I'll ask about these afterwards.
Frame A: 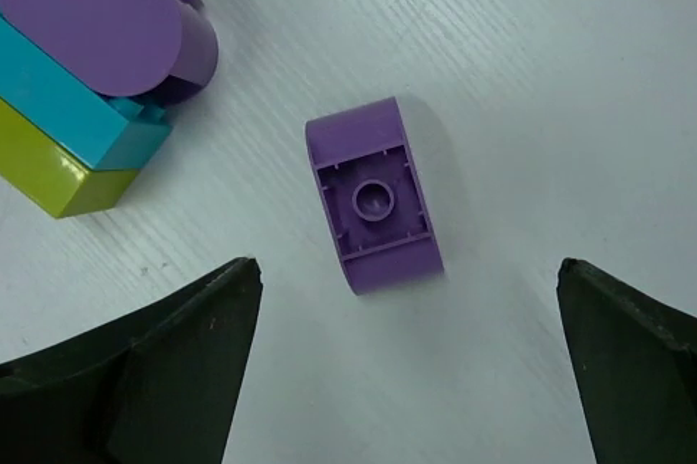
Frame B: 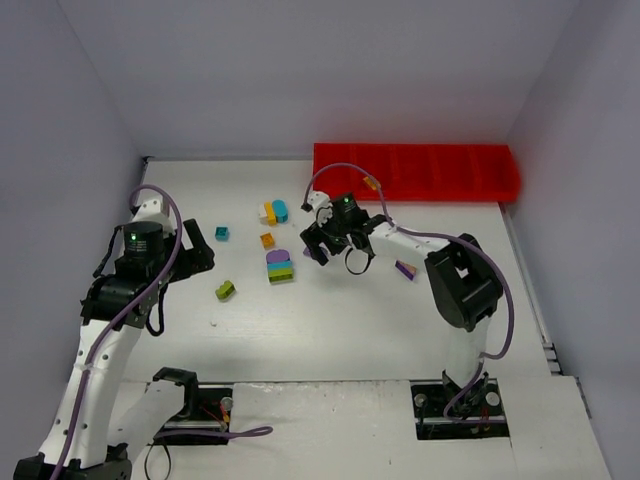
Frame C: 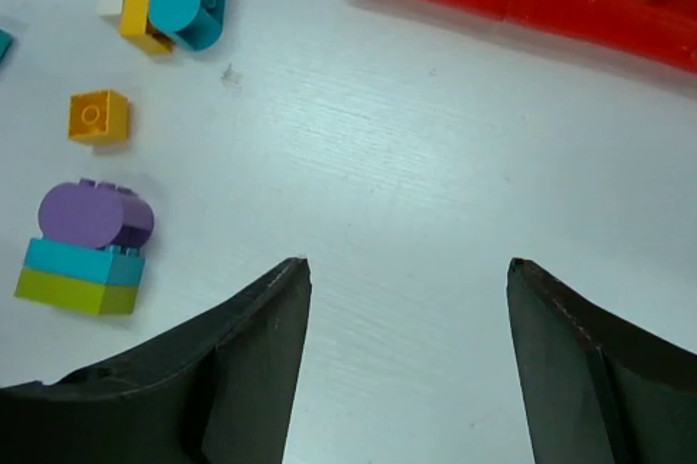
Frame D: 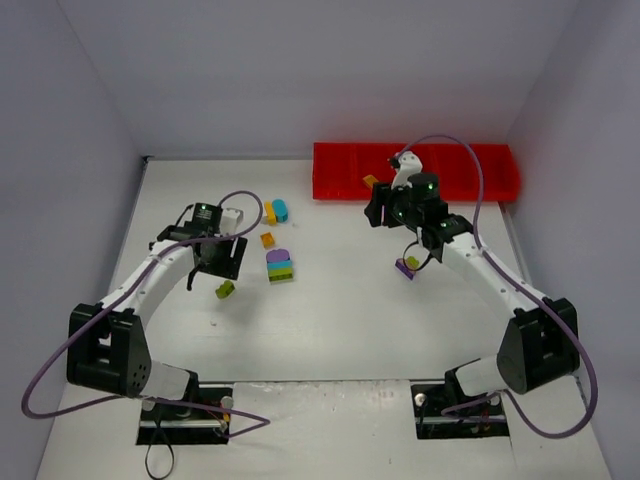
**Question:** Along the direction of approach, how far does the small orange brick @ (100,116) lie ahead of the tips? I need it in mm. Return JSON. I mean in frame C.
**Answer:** {"answer_mm": 203}

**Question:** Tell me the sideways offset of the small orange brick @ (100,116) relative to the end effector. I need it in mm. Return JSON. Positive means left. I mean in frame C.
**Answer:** {"left_mm": 207}

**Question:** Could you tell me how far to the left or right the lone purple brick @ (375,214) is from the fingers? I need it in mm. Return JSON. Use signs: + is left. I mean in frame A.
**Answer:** {"left_mm": 10}

